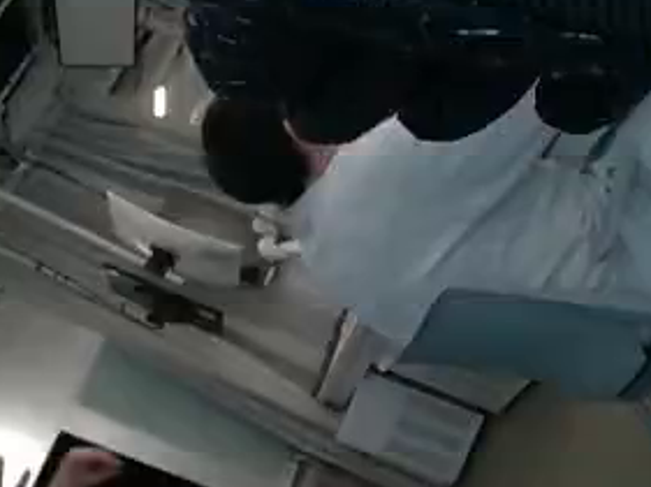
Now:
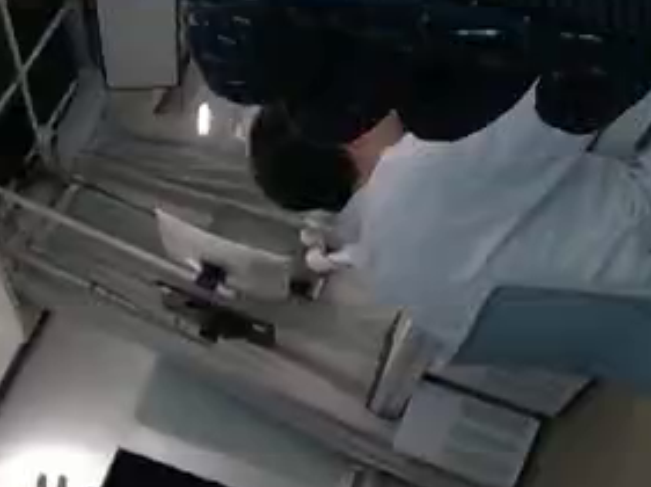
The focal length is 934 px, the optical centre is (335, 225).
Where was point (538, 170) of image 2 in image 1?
[494, 174]
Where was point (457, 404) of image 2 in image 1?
[403, 398]
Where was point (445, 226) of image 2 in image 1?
[398, 225]
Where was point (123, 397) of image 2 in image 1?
[67, 380]
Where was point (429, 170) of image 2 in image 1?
[386, 168]
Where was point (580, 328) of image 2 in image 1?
[527, 332]
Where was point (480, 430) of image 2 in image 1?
[425, 424]
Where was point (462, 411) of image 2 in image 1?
[407, 405]
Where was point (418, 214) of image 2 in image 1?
[371, 213]
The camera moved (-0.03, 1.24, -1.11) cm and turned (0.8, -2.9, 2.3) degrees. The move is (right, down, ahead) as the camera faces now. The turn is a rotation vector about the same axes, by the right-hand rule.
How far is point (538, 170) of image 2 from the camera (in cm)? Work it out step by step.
Match in image 1: (494, 174)
Lens distortion: small
Without the rotation = (494, 174) rotated by (-0.8, 2.9, -2.3) degrees = (541, 179)
Parallax in y = 179 - 170 = 9 px, too small to triangulate
Depth ≈ 128.0 cm
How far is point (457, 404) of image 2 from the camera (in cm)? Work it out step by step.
Match in image 1: (403, 398)
Lens distortion: small
Without the rotation = (403, 398) rotated by (-0.8, 2.9, -2.3) degrees = (458, 409)
Parallax in y = 409 - 404 = 5 px, too small to triangulate
Depth ≈ 381.2 cm
